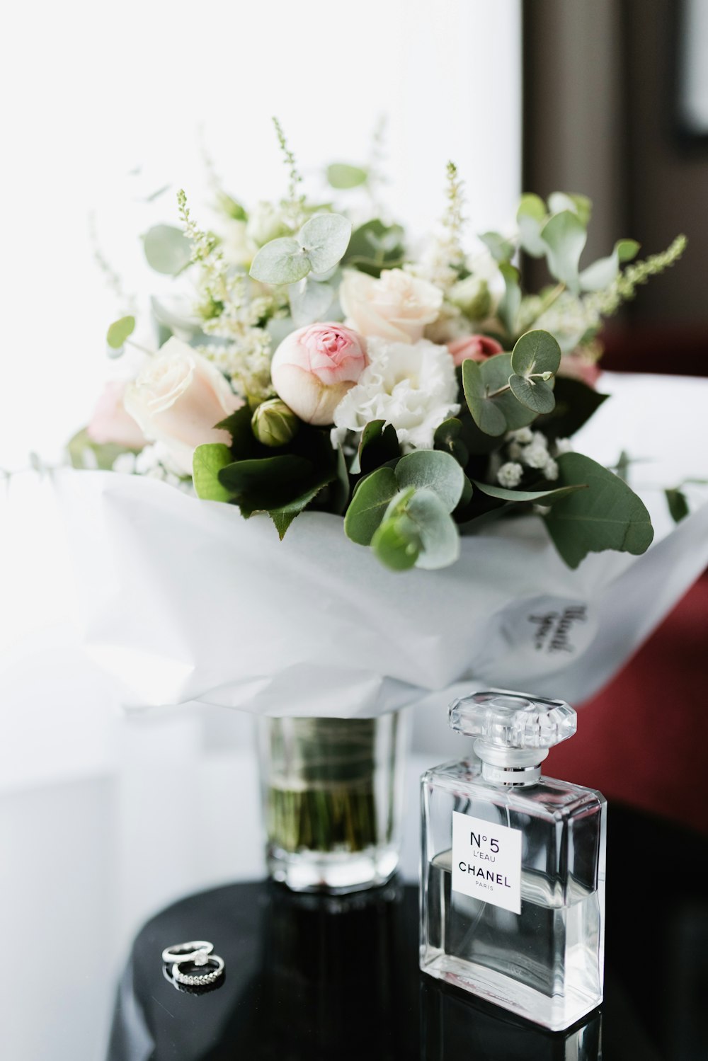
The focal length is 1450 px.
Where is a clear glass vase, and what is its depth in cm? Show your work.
Pixel: (333, 799)
Opposite edges: (330, 890), (335, 718)
Apparent span = √((335 − 330)² + (890 − 718)²) = 172 px
Physical span ≈ 8.4 cm
Depth = focal length × physical span ÷ apparent span = 1450 × 8.4 ÷ 172 = 70.8 cm
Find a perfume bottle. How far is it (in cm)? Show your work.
Pixel: (512, 865)
Opposite edges: (497, 690), (529, 1018)
Apparent span = √((529 − 497)² + (1018 − 690)²) = 330 px
Physical span ≈ 13.7 cm
Depth = focal length × physical span ÷ apparent span = 1450 × 13.7 ÷ 330 = 60.2 cm
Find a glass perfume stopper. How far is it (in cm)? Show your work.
Pixel: (512, 731)
Opposite edges: (449, 722), (570, 737)
Apparent span = √((570 − 449)² + (737 − 722)²) = 122 px
Physical span ≈ 5.0 cm
Depth = focal length × physical span ÷ apparent span = 1450 × 5.0 ÷ 122 = 59.4 cm
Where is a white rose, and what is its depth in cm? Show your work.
Pixel: (180, 401)
Opposite edges: (165, 344), (190, 474)
Apparent span = √((190 − 165)² + (474 − 344)²) = 132 px
Physical span ≈ 5.8 cm
Depth = focal length × physical span ÷ apparent span = 1450 × 5.8 ÷ 132 = 63.7 cm
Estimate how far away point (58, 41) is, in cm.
94.8
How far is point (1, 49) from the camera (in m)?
0.925
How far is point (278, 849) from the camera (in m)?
0.722
